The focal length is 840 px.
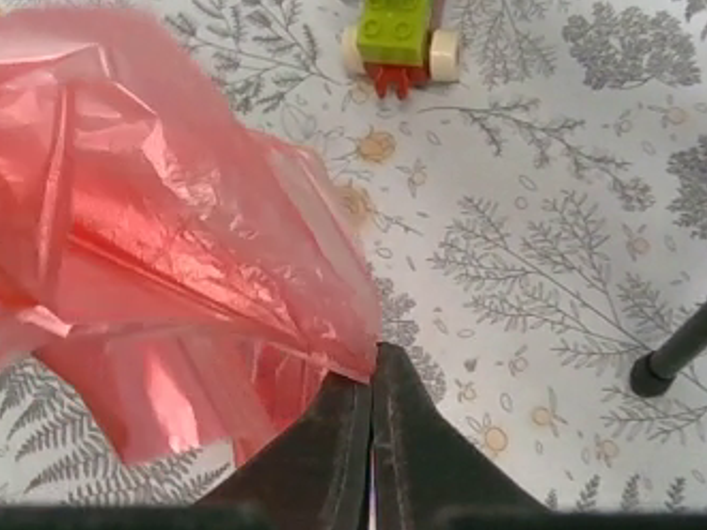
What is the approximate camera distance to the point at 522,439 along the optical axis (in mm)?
393

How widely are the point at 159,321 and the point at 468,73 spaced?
341mm

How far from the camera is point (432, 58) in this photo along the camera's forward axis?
1.417ft

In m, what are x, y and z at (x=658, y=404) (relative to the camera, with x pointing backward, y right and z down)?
(-0.385, 0.142, 0.065)

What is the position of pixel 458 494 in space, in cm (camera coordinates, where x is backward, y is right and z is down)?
(-8.3, 1.0, 2.3)

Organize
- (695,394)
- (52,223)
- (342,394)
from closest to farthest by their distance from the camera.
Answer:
(342,394)
(52,223)
(695,394)

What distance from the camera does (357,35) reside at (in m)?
0.421

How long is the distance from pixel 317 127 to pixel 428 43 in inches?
3.00

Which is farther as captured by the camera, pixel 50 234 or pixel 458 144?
pixel 458 144

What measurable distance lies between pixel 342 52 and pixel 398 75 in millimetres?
46

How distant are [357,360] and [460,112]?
12.92 inches

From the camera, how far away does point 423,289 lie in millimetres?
423

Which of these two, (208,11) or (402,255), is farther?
(208,11)

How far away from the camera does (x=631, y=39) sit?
0.438 meters

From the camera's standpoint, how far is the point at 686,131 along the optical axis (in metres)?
0.418

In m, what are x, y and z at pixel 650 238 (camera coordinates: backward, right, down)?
(-0.407, 0.146, -0.013)

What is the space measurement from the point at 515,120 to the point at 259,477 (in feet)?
1.233

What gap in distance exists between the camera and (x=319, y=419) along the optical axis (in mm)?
108

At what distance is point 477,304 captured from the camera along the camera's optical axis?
1.363 feet

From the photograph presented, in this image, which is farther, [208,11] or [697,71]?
[208,11]

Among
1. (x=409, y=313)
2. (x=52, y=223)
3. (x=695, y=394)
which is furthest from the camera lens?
(x=409, y=313)

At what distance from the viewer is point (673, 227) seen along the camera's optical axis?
406 millimetres

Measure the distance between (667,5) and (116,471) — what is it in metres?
0.377
